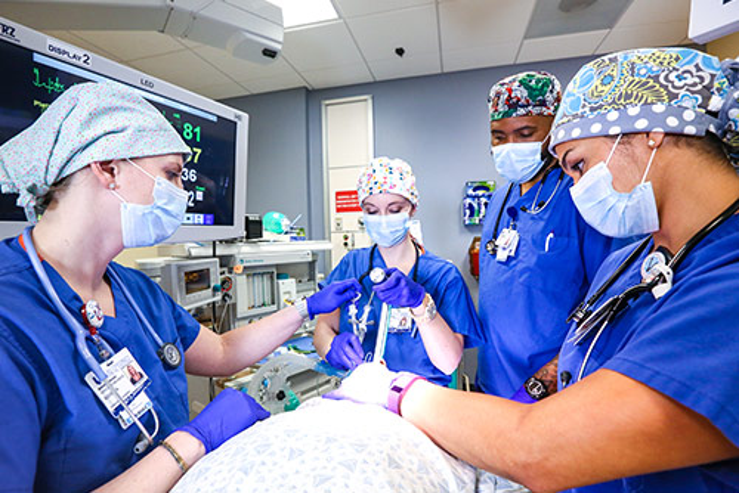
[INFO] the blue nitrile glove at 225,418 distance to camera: 28.5 inches
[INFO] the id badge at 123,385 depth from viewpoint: 25.8 inches
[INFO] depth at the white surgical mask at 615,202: 26.1 inches
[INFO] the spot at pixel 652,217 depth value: 24.6 inches
